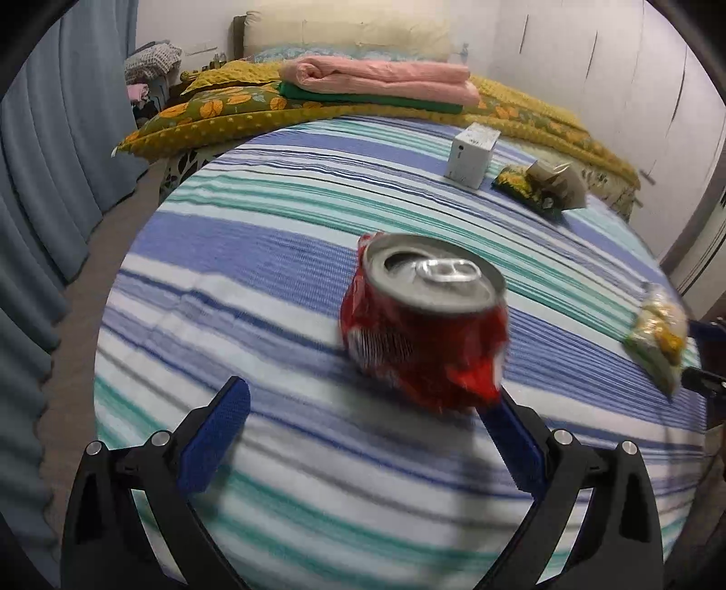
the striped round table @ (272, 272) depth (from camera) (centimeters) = 15.9
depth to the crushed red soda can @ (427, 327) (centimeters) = 8.7
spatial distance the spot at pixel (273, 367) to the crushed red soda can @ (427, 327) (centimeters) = 7.5
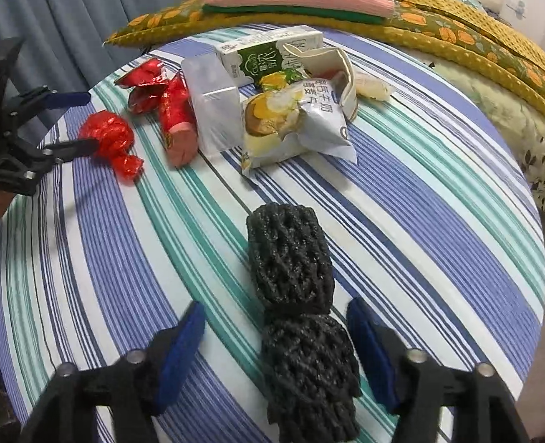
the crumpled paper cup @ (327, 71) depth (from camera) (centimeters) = 17.9
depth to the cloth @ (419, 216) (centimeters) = 16.8
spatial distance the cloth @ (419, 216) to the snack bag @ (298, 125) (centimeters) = 11.0
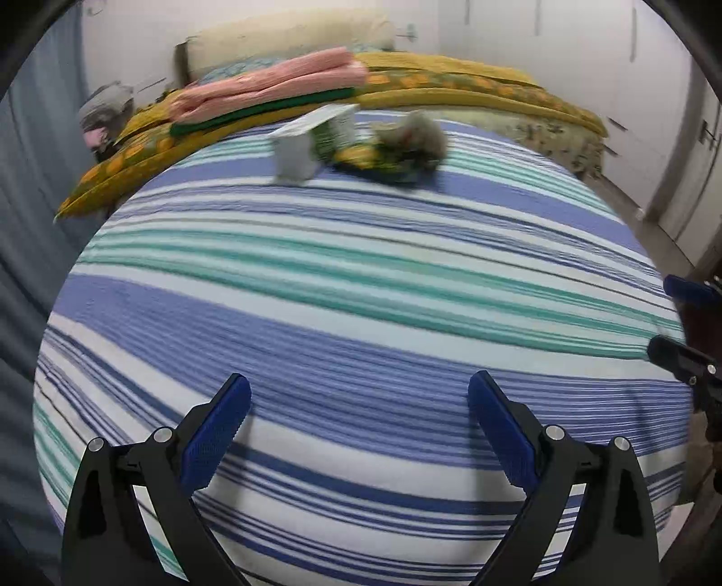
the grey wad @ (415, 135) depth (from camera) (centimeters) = 21.1
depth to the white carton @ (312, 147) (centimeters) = 23.1
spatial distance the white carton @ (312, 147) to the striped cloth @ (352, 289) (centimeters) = 16.3
